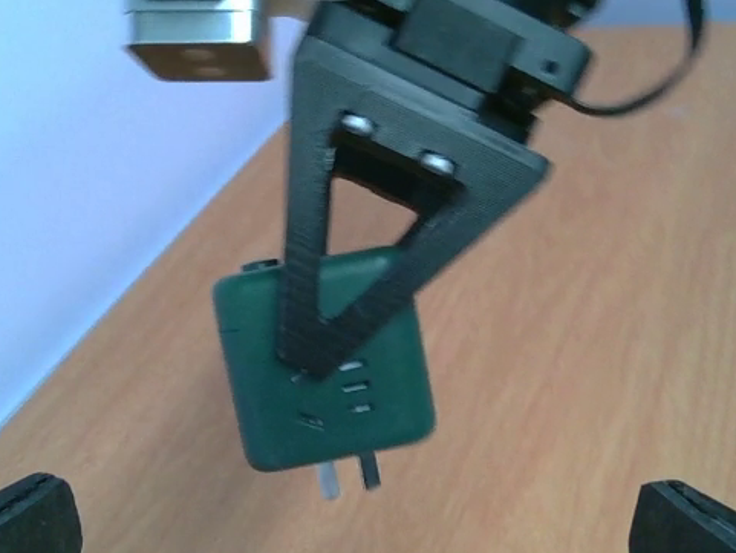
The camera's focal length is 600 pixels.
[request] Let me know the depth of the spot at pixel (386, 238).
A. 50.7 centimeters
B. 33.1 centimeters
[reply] A. 50.7 centimeters
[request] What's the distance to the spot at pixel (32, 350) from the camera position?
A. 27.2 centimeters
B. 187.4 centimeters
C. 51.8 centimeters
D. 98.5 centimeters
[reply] C. 51.8 centimeters
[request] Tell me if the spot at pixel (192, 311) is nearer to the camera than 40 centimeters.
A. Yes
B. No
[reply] B. No
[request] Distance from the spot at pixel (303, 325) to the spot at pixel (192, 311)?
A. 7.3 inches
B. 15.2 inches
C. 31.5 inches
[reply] B. 15.2 inches
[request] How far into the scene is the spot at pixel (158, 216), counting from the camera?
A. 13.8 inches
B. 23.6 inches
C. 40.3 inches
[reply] B. 23.6 inches
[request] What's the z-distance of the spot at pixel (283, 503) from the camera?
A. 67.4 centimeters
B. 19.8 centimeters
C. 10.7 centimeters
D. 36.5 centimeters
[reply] D. 36.5 centimeters
